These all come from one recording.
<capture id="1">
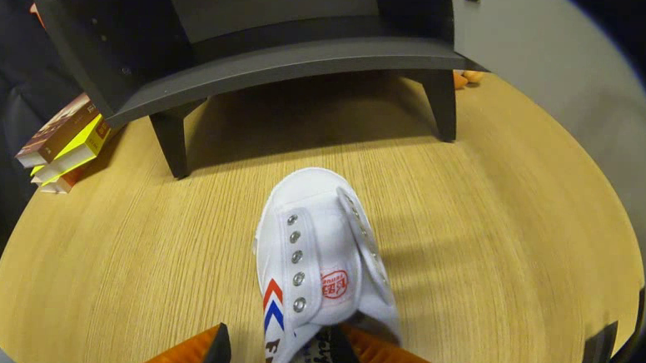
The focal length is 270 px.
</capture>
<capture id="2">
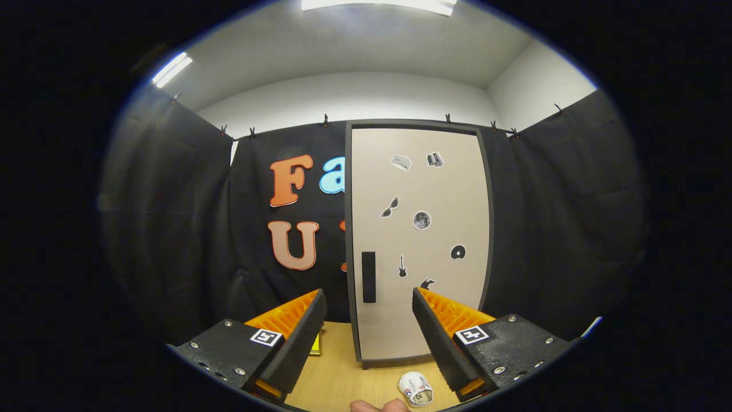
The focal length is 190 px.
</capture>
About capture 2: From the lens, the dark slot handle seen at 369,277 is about 38 centimeters away.
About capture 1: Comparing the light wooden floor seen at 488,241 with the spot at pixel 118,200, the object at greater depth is the spot at pixel 118,200.
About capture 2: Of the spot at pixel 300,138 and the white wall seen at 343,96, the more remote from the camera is the white wall seen at 343,96.
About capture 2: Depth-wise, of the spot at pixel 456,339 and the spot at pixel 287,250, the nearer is the spot at pixel 456,339.
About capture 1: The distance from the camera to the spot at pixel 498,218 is 21 centimeters.
